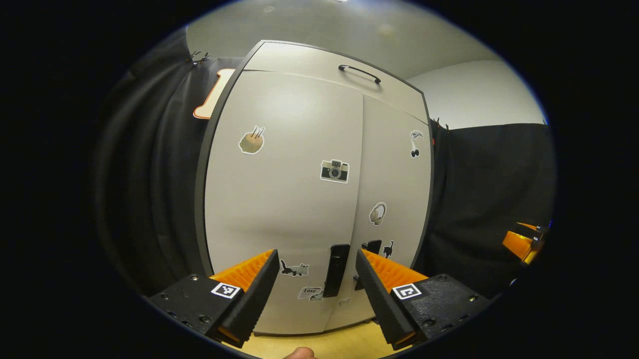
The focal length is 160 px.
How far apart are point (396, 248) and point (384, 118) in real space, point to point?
Point (396, 248) and point (384, 118) sit about 35.6 cm from each other.
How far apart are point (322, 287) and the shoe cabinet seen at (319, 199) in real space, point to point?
Point (322, 287) and the shoe cabinet seen at (319, 199) sit about 21.6 cm from each other.
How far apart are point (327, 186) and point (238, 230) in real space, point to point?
Point (327, 186) and point (238, 230) sit about 16.7 cm from each other.
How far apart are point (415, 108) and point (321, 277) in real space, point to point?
Point (415, 108) and point (321, 277) sit about 55.6 cm from each other.
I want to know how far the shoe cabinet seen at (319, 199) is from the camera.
The shoe cabinet seen at (319, 199) is at a depth of 25.9 cm.
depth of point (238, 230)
From the viewpoint of this photo, point (238, 230) is 21.5 cm away.
